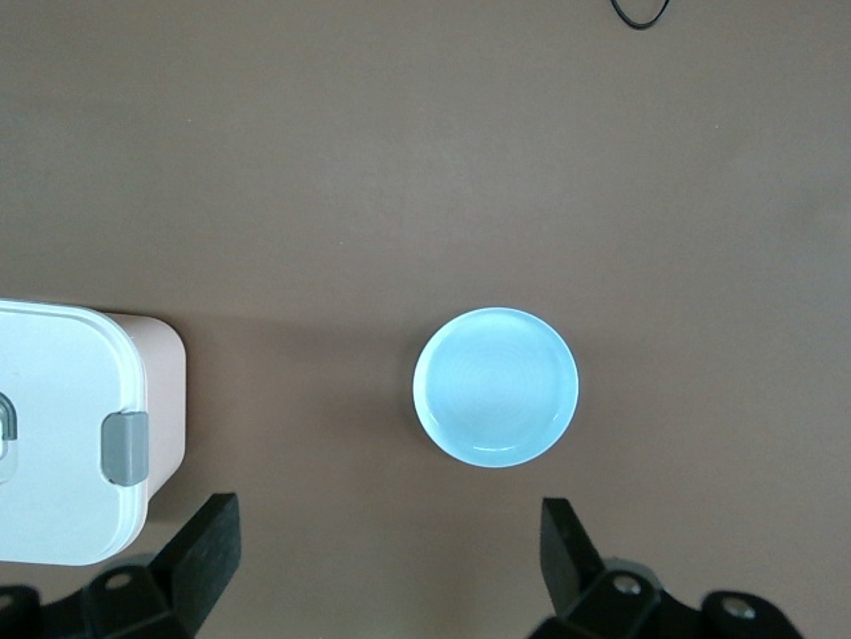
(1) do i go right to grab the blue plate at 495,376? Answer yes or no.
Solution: Yes.
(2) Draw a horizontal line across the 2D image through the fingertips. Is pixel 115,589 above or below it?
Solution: Pixel 115,589 appears below the fingertips in the 2D image.
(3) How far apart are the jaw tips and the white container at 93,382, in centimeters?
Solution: About 39.4 cm straight-line.
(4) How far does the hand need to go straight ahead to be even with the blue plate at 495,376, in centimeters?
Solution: Roughly 41.8 cm.
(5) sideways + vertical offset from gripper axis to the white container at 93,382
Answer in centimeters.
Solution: It's 27.7 cm left and 2.5 cm down.
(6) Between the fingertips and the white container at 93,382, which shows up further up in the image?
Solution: The white container at 93,382 is further up in the image.
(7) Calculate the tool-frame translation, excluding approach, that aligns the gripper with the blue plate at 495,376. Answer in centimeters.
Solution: Go 9.0 cm right and 5.1 cm down.
